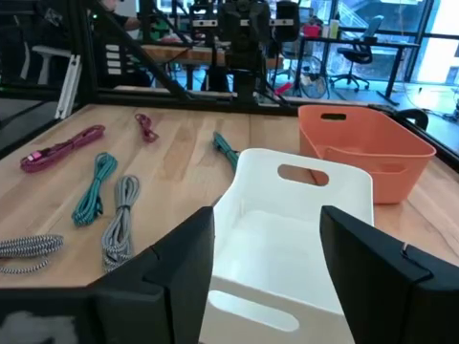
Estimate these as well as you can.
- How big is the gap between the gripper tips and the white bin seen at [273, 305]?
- The fingertips are 9.7 centimetres from the white bin seen at [273, 305].
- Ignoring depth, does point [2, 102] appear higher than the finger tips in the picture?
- Yes.
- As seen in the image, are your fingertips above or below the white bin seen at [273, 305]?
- In the image, the fingertips are above the white bin seen at [273, 305].
